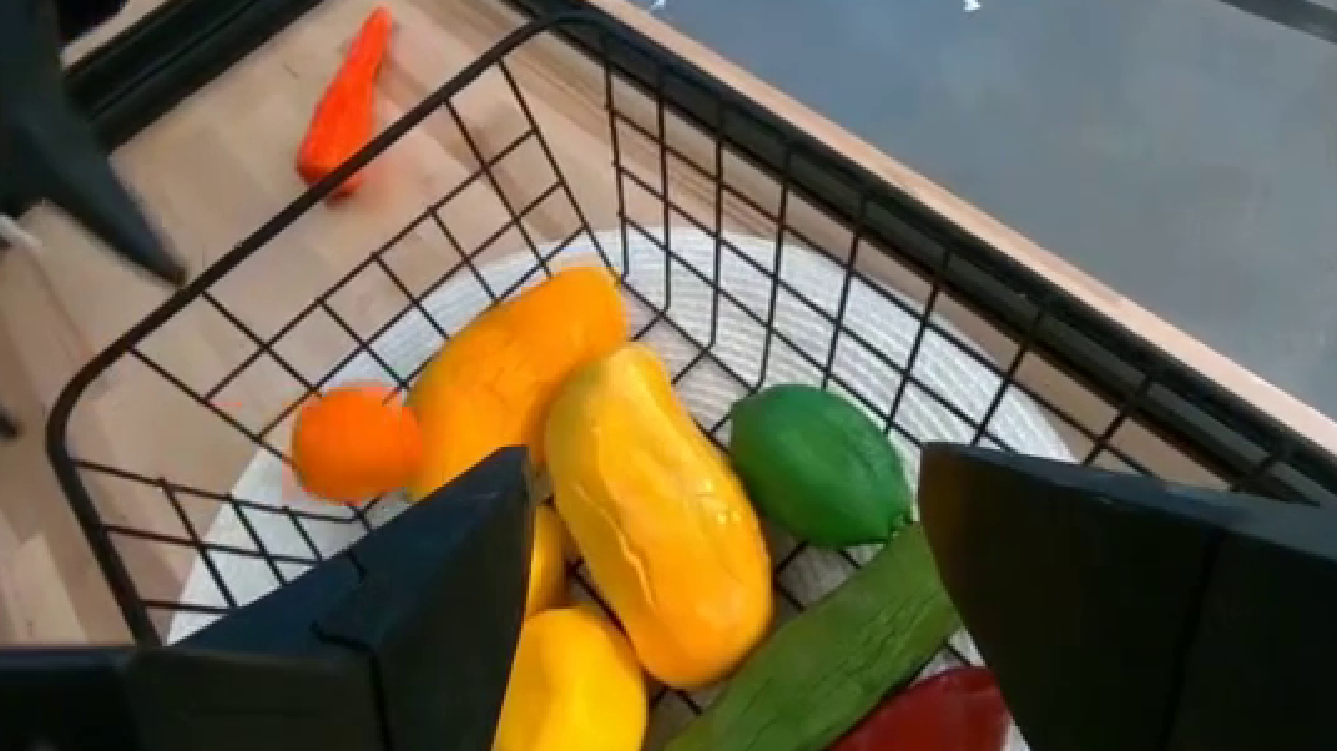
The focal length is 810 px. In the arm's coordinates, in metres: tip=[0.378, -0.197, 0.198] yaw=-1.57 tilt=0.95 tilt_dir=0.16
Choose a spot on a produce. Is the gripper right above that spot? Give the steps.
Produce: pixel (654, 515)
Spot straight below the gripper: (809, 691)
Offset right in the picture ≈ -0.044 m
Offset up in the picture ≈ 0.051 m
Picture right, in the arm's axes = (cos(yaw), sin(yaw)) = (cos(-1.57), sin(-1.57)) = (0.001, -1.000)
Picture up, in the arm's axes = (-sin(yaw), cos(yaw)) = (1.000, 0.001)
Move = offset right * picture right + offset up * picture up = -0.044 * (0.001, -1.000) + 0.051 * (1.000, 0.001) = (0.051, 0.044) m
New position = tip + move = (0.378, -0.197) + (0.051, 0.044) = (0.429, -0.153) m
Distance to move = sqrt(0.051^2 + 0.044^2) = 0.067 m
Lined up (within 0.02 m)? 0.067 >= 0.02, so no
